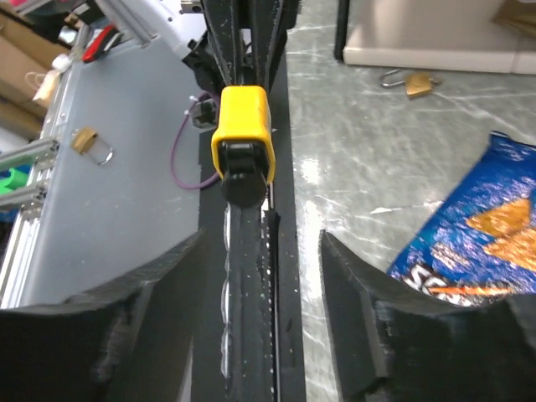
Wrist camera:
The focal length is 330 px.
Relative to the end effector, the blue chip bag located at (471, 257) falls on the right.
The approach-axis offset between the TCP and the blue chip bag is 9.2 centimetres.
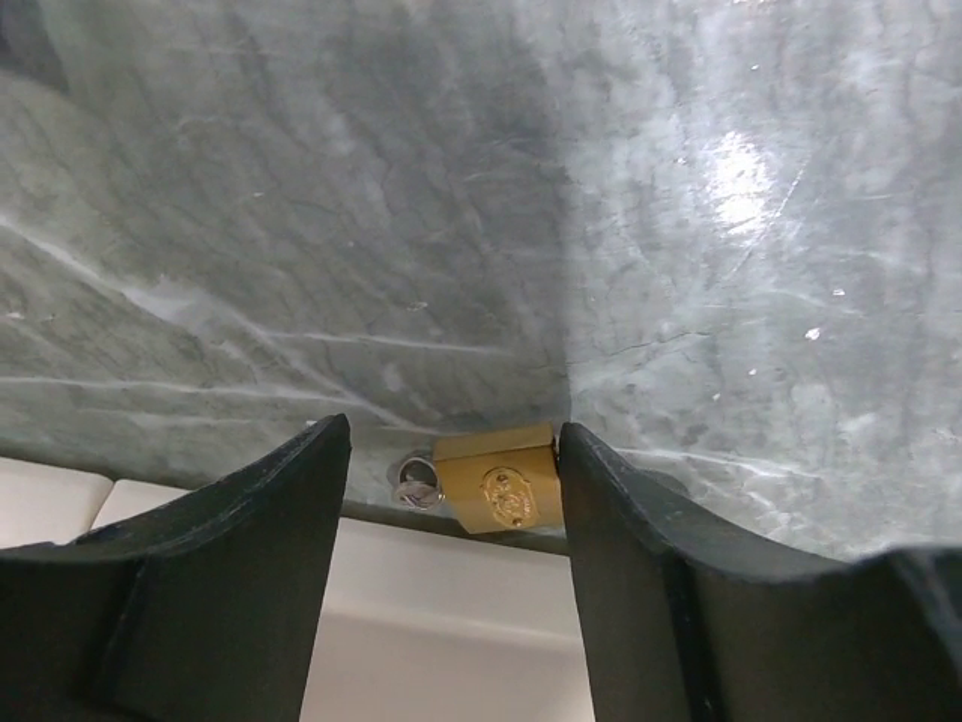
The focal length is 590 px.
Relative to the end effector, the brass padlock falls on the right.
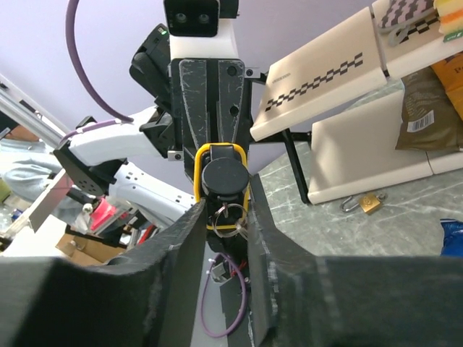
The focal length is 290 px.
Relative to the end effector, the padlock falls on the right.
